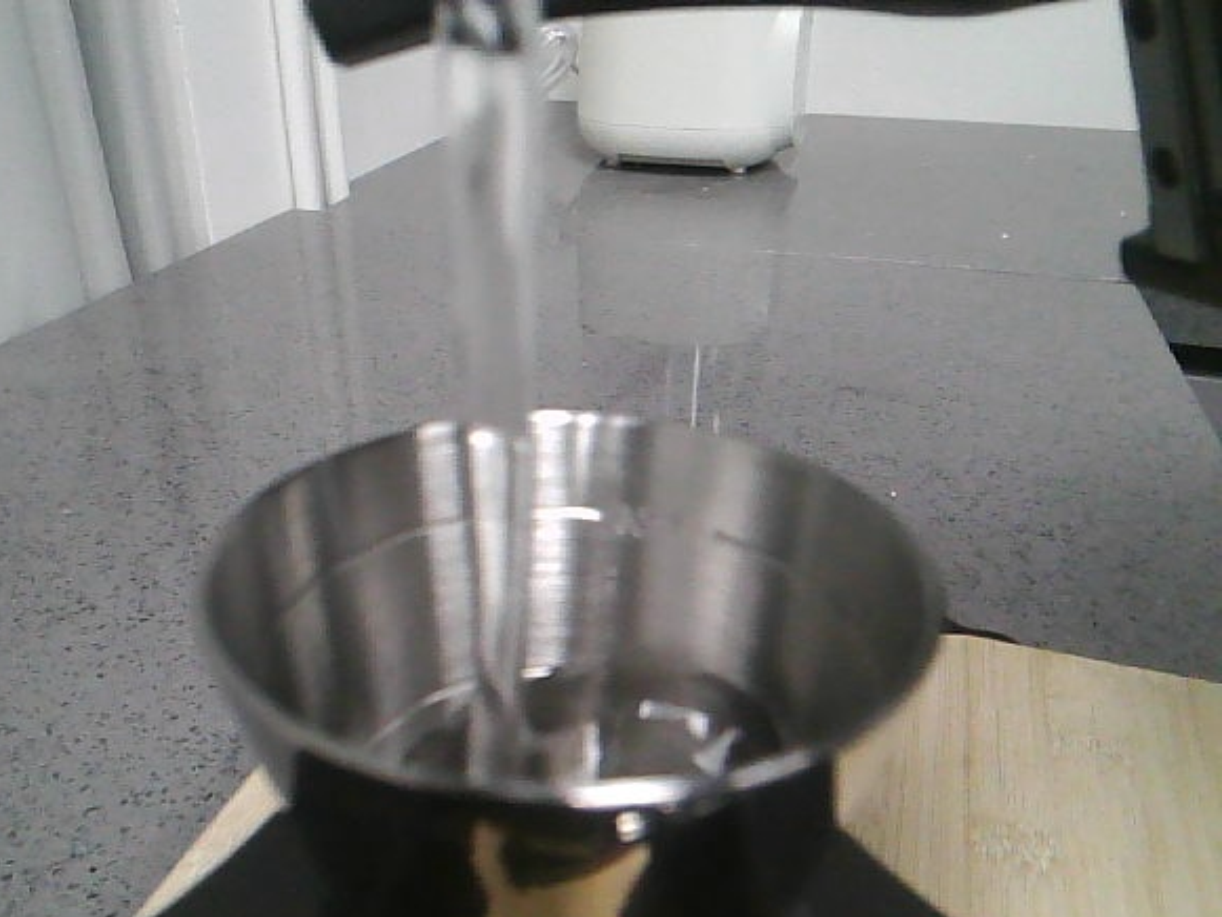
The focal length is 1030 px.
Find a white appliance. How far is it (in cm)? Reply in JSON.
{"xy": [678, 85], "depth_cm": 95.0}
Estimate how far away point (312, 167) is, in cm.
85.0
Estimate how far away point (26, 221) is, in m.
0.600
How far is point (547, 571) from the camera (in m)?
0.132
